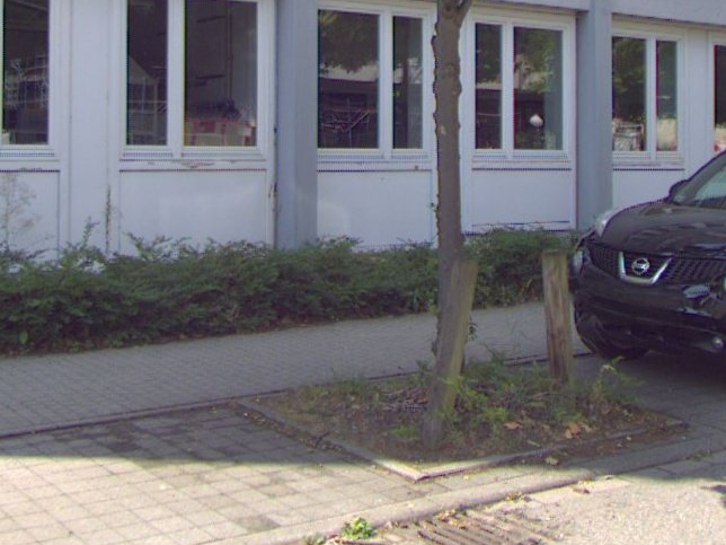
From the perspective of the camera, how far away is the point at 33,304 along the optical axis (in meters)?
7.85

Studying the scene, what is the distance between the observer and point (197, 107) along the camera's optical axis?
1284 centimetres

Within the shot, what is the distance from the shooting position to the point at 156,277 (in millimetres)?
8768

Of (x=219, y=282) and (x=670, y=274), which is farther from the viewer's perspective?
(x=219, y=282)

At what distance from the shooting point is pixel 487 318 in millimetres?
9474

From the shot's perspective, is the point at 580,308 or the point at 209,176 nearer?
the point at 580,308

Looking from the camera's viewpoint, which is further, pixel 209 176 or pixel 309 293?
pixel 209 176

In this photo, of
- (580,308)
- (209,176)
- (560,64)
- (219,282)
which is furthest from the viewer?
(560,64)

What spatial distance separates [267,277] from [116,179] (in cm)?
225

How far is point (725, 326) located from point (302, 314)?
3461 mm

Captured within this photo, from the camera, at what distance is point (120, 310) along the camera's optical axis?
8497mm

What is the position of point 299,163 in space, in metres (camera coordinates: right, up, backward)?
(-0.67, 1.10, -11.54)

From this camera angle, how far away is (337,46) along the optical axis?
2072cm

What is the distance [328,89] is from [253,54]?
9392 mm

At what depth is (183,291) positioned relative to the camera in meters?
9.03

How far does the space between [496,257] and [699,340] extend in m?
3.95

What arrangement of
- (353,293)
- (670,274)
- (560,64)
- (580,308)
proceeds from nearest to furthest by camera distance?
(670,274) < (580,308) < (353,293) < (560,64)

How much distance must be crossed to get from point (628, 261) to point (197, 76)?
6538 mm

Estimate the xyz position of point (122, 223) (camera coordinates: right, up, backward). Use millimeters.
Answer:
(-2351, 449, -10659)

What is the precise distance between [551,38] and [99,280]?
8132mm

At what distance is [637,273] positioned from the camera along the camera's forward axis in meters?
7.31

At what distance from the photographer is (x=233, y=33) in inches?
478

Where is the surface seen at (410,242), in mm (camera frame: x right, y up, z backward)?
(444, 297, -11062)
